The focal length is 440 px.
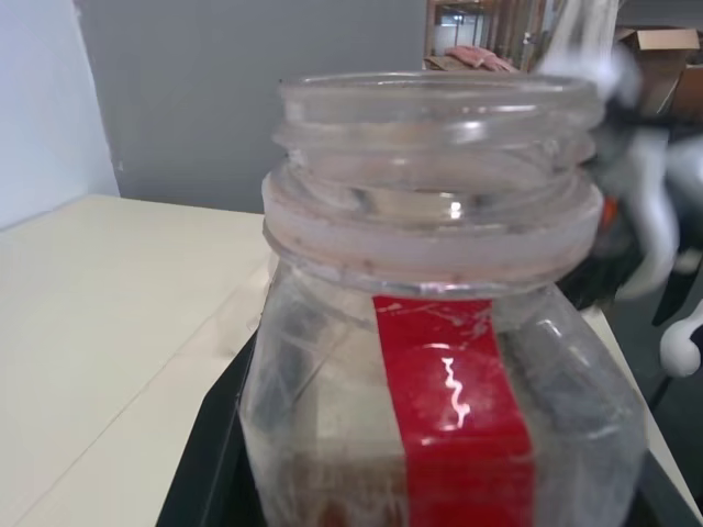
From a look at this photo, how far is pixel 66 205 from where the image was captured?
713 mm

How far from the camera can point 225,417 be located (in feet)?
0.220

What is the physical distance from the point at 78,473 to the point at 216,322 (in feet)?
0.566

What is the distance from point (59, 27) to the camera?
2.199ft

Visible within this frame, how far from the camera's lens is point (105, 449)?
294 millimetres

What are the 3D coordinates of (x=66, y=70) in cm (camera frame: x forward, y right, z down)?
(69.3, -46.3, -31.6)

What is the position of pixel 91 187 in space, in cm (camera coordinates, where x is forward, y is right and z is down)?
(76.7, -46.6, -14.0)

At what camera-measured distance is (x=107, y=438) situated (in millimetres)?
302

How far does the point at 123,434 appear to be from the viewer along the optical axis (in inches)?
12.04

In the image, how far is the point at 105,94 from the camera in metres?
0.731

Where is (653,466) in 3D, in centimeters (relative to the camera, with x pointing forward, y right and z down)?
(6.5, 4.6, 3.1)

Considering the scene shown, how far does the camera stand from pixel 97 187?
30.60 inches

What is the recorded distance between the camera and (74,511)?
0.256m
